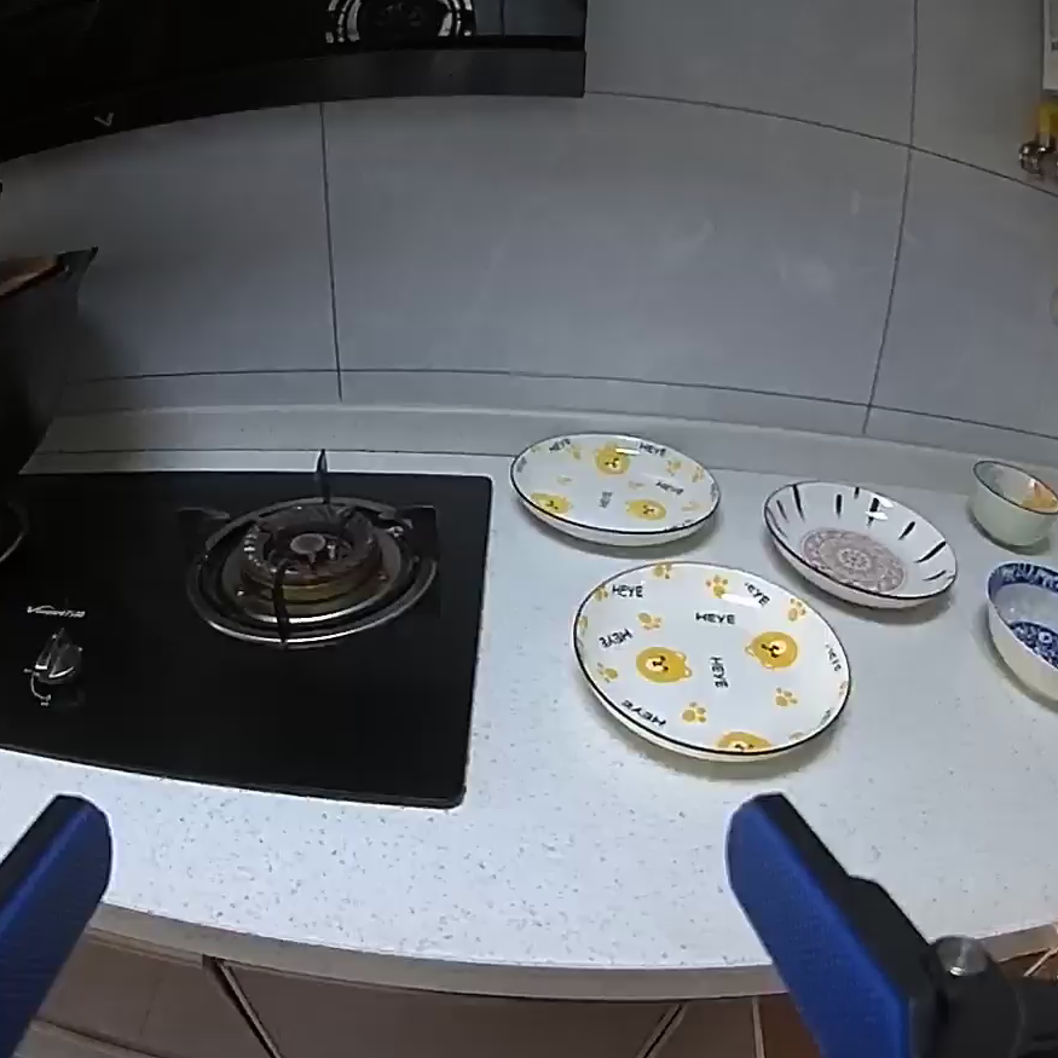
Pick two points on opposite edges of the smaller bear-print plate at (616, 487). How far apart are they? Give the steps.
Physical span ≈ 20.8 cm
Opposite edges: (509, 479), (720, 503)
Span in pixels = √((720 - 509)² + (503 - 479)²) = 212 px
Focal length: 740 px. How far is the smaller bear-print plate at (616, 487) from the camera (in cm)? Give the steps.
Distance from the camera = focal length · physical span / span in pixels = 740 · 20.8 / 212 = 72.6 cm
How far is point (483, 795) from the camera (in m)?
0.433
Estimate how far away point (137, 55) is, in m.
0.522
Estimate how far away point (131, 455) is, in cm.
83.2
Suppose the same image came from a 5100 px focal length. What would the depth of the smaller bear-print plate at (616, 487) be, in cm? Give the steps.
Distance from the camera = focal length · physical span / span in pixels = 5100 · 20.8 / 212 = 500.4 cm
